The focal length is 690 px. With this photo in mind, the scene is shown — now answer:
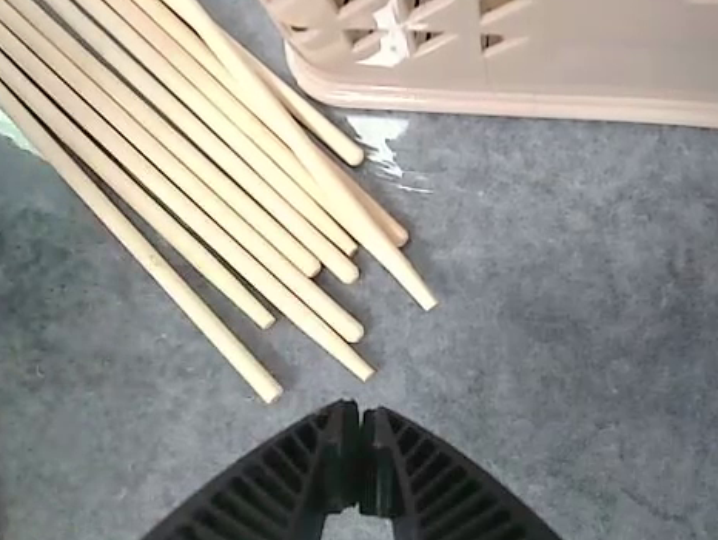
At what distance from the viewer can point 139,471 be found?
0.200m

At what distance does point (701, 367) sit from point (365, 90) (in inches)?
4.67

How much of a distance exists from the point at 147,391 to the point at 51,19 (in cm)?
12.0

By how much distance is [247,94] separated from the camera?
210 millimetres

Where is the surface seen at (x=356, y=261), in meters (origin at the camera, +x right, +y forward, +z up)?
(-0.001, 0.200, 0.002)

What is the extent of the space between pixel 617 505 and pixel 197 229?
0.139 meters

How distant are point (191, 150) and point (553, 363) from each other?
0.121 m

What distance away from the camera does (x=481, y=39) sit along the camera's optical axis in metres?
0.164

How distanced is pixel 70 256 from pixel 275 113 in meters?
0.075

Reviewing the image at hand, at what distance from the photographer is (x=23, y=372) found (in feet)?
0.698

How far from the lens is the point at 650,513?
172mm

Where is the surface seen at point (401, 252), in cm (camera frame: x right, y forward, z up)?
(1.2, 19.7, 0.5)

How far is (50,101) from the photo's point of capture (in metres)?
0.228

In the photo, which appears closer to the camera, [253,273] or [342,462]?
[342,462]

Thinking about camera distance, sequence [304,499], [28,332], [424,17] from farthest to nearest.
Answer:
[28,332] > [424,17] > [304,499]

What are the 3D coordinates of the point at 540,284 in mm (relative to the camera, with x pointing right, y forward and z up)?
(50, 188, -4)

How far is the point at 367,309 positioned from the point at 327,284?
14 mm

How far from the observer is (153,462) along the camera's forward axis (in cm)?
20.0

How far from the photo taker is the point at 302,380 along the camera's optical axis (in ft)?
0.644

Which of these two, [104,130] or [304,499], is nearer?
[304,499]

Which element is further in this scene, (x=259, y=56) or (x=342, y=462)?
(x=259, y=56)

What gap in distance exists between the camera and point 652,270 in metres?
0.183

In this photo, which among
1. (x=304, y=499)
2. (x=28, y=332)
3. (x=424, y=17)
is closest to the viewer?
(x=304, y=499)
